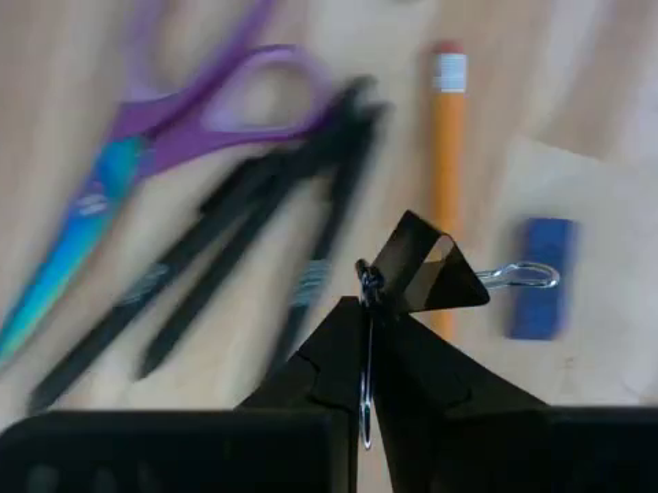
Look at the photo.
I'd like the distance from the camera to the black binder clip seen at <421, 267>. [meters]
0.09m

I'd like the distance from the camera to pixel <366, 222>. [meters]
0.18m

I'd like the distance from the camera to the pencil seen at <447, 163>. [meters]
0.18m

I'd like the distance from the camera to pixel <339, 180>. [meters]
0.17m

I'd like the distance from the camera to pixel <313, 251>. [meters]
0.17m

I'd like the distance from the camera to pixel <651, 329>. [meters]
0.19m

